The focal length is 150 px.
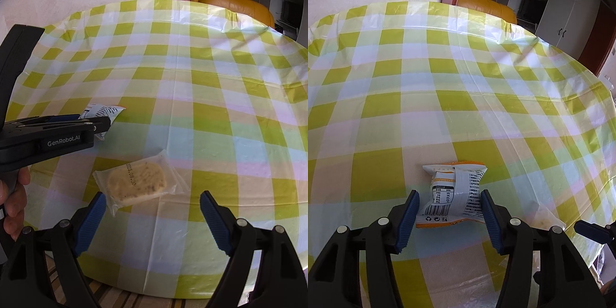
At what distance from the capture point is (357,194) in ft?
0.35

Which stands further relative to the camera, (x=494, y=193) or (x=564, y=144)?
(x=564, y=144)

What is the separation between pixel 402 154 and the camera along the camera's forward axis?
14.4 centimetres

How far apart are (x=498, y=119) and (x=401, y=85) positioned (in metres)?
0.17

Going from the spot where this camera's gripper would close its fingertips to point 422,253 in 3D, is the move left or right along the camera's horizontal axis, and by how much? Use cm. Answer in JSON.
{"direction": "left", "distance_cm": 2.0}

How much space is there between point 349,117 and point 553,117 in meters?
0.38

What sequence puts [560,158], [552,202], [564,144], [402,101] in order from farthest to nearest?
[564,144]
[560,158]
[402,101]
[552,202]

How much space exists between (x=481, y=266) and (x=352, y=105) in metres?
0.26

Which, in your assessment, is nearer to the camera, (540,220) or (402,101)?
(540,220)

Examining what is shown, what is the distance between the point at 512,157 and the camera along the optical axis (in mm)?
181

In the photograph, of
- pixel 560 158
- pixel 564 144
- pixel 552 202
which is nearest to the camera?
pixel 552 202

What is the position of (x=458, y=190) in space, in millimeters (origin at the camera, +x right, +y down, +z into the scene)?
(-3, 28, 111)

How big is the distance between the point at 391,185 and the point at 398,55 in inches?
10.98

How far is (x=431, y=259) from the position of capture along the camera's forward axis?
0.10 metres

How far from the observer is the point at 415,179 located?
13.3 cm

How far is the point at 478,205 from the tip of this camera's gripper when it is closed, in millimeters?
29

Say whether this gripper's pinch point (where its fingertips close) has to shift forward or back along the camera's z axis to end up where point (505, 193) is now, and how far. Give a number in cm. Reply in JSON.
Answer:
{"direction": "forward", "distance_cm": 2.0}

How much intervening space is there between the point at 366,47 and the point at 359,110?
0.20 m

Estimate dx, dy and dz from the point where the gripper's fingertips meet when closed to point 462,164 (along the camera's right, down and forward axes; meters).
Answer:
(0.012, -0.028, 0.009)

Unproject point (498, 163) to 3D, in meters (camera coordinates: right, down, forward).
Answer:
(0.043, 0.011, 0.169)

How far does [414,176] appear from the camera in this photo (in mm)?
135

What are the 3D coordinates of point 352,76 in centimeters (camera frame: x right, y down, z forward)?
(-20.6, -15.2, 19.1)

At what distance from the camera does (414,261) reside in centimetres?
9.1

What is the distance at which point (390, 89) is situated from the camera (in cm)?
20.0

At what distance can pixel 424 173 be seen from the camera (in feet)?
0.46

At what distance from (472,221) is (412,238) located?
0.175 ft

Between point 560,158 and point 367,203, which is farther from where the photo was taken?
point 560,158
